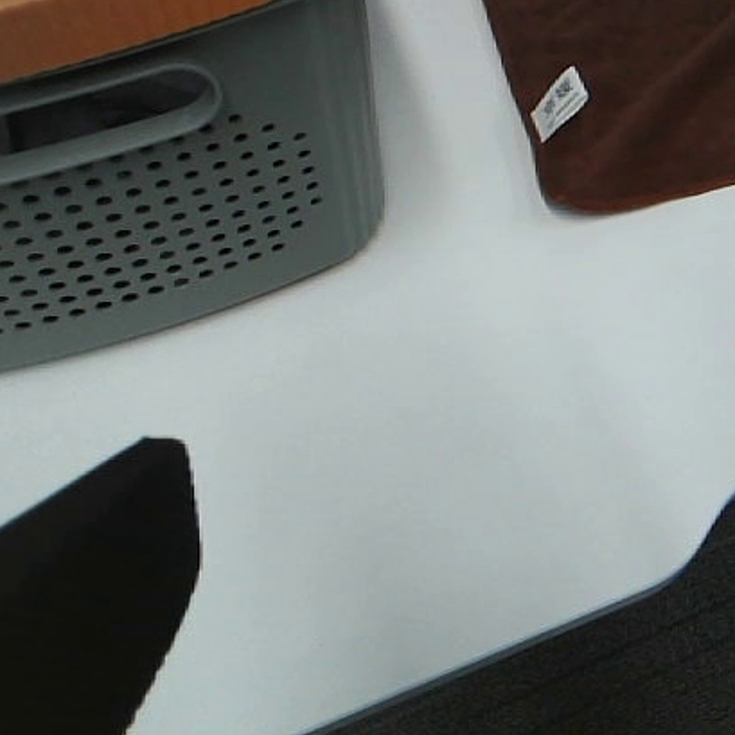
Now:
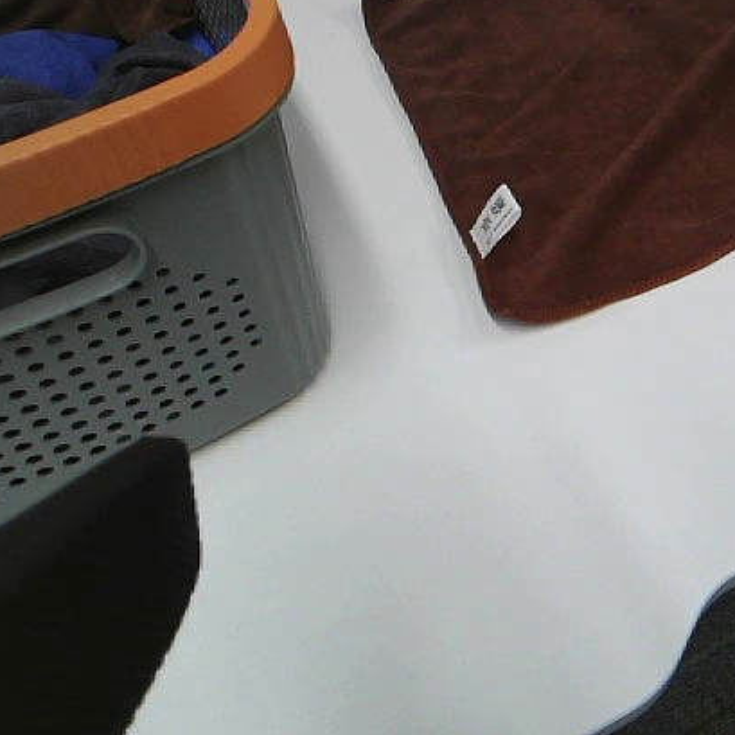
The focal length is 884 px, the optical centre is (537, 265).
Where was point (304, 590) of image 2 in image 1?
[346, 444]
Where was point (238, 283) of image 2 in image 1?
[305, 138]
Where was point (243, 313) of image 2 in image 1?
[307, 170]
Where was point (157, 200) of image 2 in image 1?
[235, 42]
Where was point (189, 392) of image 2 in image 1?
[248, 243]
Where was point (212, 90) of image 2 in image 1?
out of view
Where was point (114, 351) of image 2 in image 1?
[179, 193]
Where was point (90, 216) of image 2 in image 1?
[169, 51]
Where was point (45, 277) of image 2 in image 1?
[117, 110]
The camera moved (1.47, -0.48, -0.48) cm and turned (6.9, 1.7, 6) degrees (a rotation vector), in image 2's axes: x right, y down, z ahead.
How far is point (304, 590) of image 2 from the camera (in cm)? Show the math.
Same point in image 1: (346, 444)
Lens distortion: small
With the camera's turn undone = (346, 444) rotated by (-6.9, -1.7, -6) degrees = (338, 581)
Disparity in x = 338 − 304 = 34 px
Pixels from centre = 338 − 537 = -199 px
Depth = (focal length × move right − pixels from centre × move ahead) / disparity = (884 × 1.47 − (-199) × (-0.48)) / 34 = (1299.48 − 95.52) / 34 = 1203.96 / 34 = 35.4 cm
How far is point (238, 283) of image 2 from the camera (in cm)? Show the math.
Same point in image 1: (305, 138)
Lens distortion: small
With the camera's turn undone = (305, 138) rotated by (-6.9, -1.7, -6) degrees = (272, 271)
Disparity in x = 272 − 238 = 34 px
Pixels from centre = 272 − 537 = -265 px
Depth = (focal length × move right − pixels from centre × move ahead) / disparity = (884 × 1.47 − (-265) × (-0.48)) / 34 = (1299.48 − 127.2) / 34 = 1172.28 / 34 = 34.5 cm
